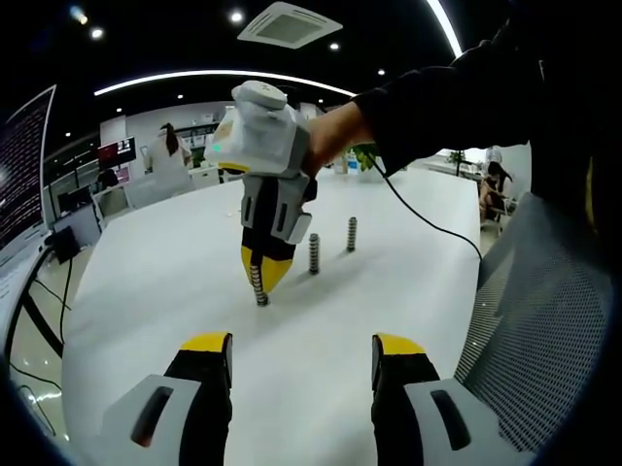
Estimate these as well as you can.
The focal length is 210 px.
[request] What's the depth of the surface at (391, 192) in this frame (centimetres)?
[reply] 74 centimetres
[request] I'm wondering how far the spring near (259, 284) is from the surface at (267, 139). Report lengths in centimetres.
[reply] 16 centimetres
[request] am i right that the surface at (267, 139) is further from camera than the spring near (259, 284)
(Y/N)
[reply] N
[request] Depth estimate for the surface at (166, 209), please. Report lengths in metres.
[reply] 0.69 metres
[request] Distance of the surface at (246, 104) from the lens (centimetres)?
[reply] 12 centimetres
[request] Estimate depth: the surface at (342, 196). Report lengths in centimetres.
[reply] 68 centimetres
